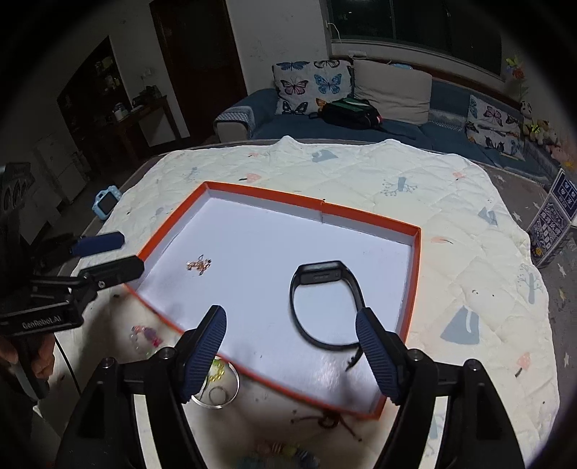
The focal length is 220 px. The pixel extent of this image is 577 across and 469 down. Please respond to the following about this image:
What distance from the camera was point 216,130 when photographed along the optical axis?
1.225 m

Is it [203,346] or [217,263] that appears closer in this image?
[203,346]

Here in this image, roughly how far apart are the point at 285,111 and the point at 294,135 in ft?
1.541

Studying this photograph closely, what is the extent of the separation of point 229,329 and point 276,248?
0.103 meters

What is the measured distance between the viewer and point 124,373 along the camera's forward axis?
0.060 m

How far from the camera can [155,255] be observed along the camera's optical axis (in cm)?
25.8

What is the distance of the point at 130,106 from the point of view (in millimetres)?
1836

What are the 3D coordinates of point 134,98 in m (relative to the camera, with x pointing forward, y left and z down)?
(1.508, 1.655, -1.611)

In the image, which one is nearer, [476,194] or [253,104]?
[476,194]

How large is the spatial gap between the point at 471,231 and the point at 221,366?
332 mm

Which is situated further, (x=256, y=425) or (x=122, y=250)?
(x=122, y=250)

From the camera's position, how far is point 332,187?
30.6 centimetres

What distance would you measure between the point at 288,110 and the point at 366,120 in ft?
2.079

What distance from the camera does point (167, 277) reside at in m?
0.242

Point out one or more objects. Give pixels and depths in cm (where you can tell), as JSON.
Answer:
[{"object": "chain", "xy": [199, 266]}, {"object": "wristband", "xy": [324, 303], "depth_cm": 20.3}, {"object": "silver bangle", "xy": [220, 388]}, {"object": "brown cord bracelet", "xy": [324, 420]}, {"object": "tray", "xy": [414, 274], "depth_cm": 18.5}]

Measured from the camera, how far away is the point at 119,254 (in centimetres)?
28.9

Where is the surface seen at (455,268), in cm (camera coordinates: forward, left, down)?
(19.5, -18.4, 2.1)

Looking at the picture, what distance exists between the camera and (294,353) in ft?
0.580
